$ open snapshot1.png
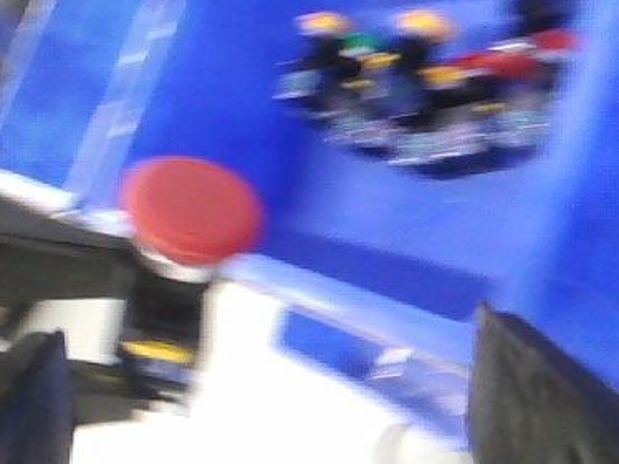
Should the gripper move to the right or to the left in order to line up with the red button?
Left.
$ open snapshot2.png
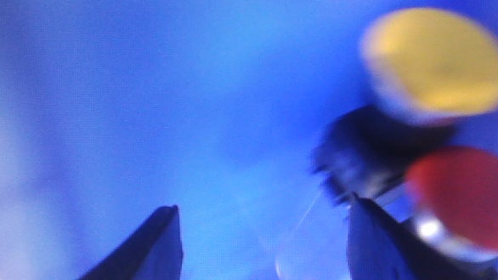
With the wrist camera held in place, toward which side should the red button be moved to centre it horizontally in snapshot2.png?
Left.
